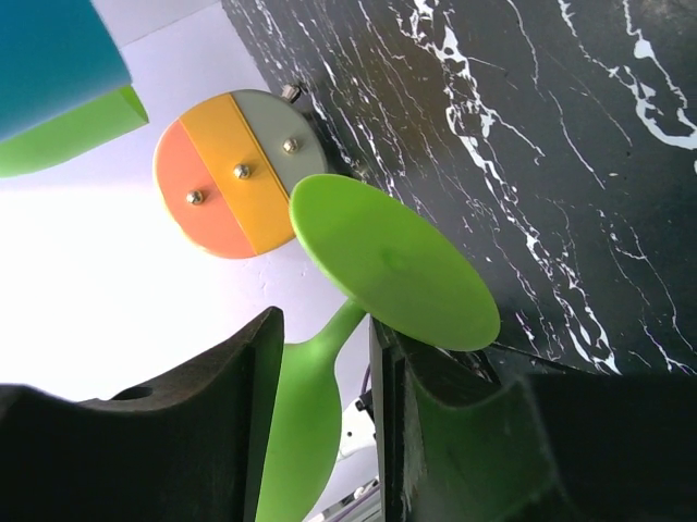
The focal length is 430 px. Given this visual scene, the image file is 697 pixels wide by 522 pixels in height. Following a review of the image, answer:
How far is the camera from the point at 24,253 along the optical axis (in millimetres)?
806

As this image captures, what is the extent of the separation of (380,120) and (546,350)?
0.26 meters

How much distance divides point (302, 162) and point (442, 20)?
380 millimetres

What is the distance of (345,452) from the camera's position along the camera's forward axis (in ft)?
1.88

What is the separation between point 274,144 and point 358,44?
0.854 feet

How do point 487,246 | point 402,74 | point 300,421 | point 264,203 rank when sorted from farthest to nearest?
1. point 264,203
2. point 487,246
3. point 402,74
4. point 300,421

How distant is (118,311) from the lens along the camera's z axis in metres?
0.83

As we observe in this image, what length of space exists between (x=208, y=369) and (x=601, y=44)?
187mm

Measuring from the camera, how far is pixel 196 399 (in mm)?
68

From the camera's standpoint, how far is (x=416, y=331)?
4.30 inches

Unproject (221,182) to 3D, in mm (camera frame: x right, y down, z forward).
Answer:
(-177, -115, 593)

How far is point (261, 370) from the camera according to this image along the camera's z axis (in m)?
0.10

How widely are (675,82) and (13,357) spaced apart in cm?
101.9

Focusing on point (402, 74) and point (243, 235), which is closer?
point (402, 74)

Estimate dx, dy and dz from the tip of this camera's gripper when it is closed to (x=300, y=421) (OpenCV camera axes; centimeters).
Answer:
(-1.1, 4.4, 1.6)

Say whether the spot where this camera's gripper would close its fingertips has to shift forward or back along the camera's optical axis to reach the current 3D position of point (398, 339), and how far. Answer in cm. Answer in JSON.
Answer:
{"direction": "back", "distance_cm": 4.3}

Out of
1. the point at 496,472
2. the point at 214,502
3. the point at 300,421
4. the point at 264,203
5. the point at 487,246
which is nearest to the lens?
the point at 496,472

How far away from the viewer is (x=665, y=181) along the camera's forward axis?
0.569 feet

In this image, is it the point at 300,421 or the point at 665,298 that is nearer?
the point at 300,421

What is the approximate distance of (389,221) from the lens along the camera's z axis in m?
0.14

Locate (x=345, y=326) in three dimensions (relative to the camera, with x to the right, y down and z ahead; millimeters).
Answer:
(-1, 23, 160)

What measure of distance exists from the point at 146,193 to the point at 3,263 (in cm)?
29.1

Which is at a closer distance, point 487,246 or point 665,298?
point 665,298

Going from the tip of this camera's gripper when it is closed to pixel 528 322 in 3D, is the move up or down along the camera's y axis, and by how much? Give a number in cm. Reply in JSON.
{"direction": "down", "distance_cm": 3.1}

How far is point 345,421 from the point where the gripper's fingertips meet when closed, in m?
0.47

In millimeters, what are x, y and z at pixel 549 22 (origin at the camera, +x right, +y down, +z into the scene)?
(87, -106, 184)

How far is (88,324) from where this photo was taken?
0.82 meters
